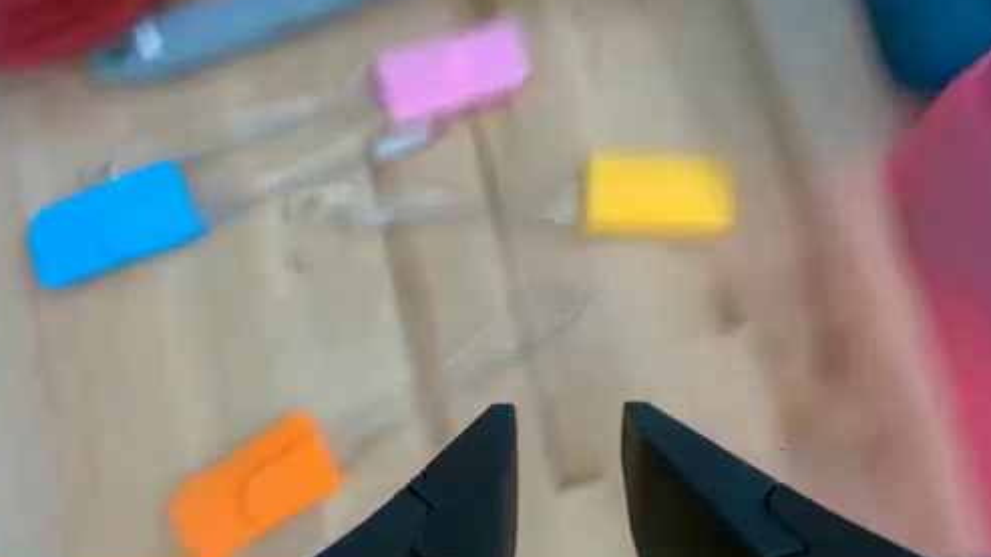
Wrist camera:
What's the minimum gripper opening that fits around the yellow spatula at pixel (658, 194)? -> Around 0.035 meters
